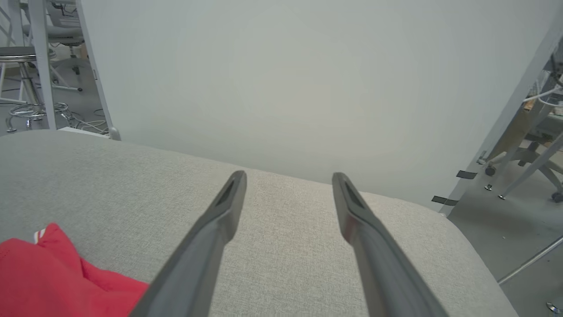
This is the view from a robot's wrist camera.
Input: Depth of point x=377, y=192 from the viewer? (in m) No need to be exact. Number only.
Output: 0.65
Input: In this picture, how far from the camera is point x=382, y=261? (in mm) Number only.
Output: 64
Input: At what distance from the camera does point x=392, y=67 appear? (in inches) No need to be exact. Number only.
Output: 19
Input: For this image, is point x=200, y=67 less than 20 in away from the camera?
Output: no
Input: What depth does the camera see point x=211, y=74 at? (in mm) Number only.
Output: 617
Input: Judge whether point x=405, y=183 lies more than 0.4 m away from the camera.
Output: yes
